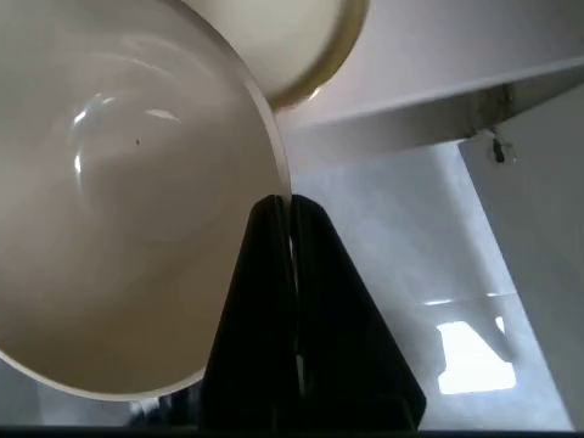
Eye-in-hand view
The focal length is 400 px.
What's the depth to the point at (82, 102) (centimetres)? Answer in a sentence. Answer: The range from the camera to the point at (82, 102) is 18.1 cm.
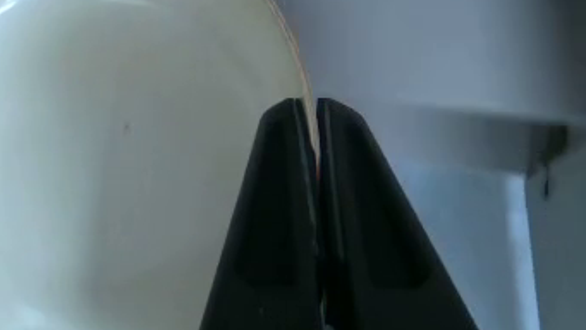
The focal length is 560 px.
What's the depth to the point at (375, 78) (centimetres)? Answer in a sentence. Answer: The range from the camera to the point at (375, 78) is 52.6 cm.
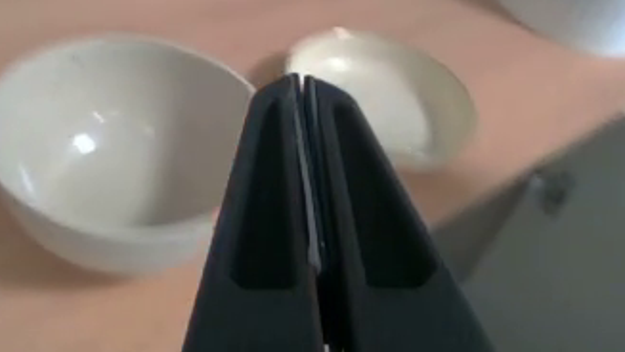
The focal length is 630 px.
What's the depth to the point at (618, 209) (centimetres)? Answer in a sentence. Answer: The range from the camera to the point at (618, 209) is 69.5 cm.
